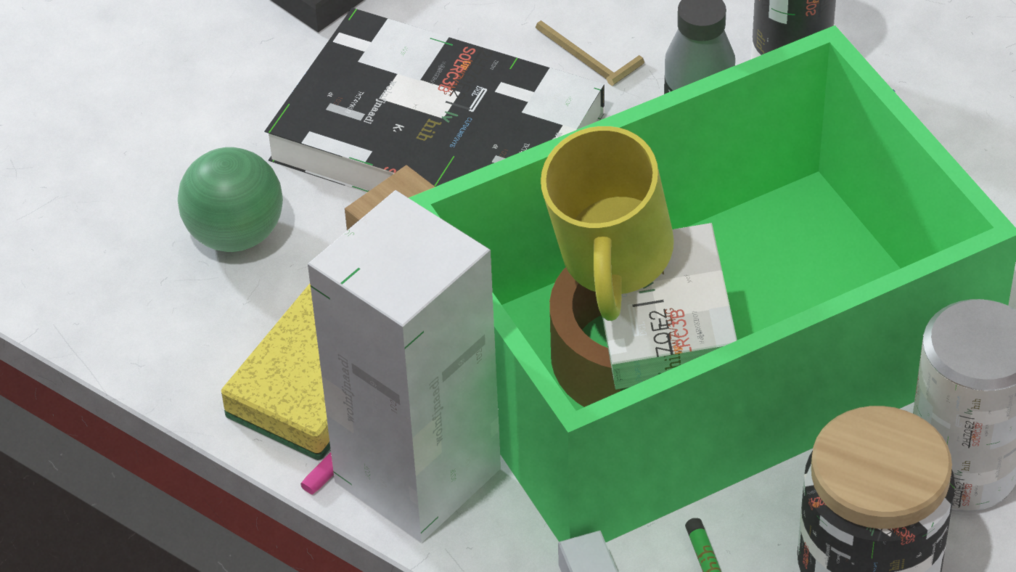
How far from the ball at pixel 230,199 is the book at pixel 420,106?
approx. 0.16m

Which is at a greater distance from the camera, the book at pixel 420,106 or pixel 935,495?
the book at pixel 420,106

Say the depth of the can at pixel 972,396.
approx. 1.52m

In this picture, how far from the camera is the mug at pixel 603,192?
approx. 1.64m

Please determine how far apart the mug at pixel 603,192 and the can at pixel 972,396 are.
approx. 0.26m

I want to know how far the ball at pixel 230,199 is from the camera.
approx. 1.71m

